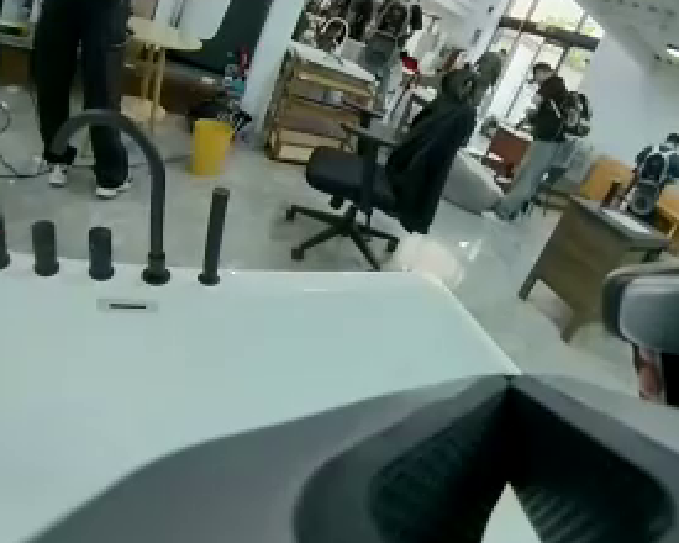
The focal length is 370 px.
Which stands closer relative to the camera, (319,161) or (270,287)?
(270,287)

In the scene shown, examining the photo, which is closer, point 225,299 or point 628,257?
point 225,299

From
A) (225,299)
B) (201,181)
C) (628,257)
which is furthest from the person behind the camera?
(201,181)

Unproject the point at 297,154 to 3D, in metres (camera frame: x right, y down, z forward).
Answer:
(-0.328, -0.818, 2.723)

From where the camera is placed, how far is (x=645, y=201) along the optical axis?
269.1 cm

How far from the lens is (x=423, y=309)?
2.805ft

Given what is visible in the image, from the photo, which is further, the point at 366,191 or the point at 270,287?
the point at 366,191

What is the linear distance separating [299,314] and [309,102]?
2.258 meters

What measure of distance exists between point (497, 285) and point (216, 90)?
243.2 cm

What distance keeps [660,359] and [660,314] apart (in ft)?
0.135

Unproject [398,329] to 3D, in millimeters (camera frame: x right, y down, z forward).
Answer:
(121, 126, 815)

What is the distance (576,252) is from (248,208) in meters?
1.764

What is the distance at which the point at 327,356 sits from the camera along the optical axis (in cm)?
76.1

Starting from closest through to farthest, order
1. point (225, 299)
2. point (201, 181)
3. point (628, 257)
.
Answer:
point (225, 299)
point (628, 257)
point (201, 181)

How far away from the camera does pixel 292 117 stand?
264.9cm

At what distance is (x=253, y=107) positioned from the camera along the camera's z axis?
2.901m

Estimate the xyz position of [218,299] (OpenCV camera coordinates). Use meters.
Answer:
(-0.223, 0.054, 0.745)

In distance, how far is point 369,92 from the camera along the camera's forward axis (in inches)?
108.20

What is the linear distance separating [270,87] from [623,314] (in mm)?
3143

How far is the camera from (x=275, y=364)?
74.0 centimetres

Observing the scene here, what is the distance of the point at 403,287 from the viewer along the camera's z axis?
0.887 m

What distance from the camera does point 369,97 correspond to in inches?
109.05

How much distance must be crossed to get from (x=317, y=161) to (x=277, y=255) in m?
0.470
